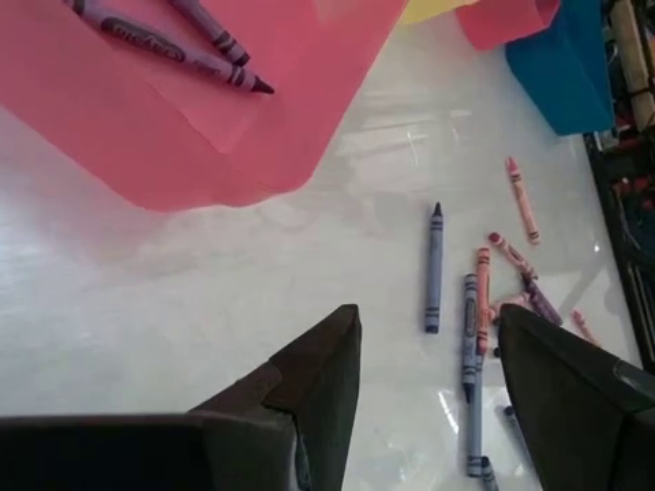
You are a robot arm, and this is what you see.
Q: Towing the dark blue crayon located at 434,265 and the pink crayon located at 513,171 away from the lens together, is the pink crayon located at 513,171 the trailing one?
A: no
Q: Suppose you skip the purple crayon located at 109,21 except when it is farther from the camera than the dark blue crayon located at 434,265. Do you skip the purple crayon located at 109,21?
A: yes
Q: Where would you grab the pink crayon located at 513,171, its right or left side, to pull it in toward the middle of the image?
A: left
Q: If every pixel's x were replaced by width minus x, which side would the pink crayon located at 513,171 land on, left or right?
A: left
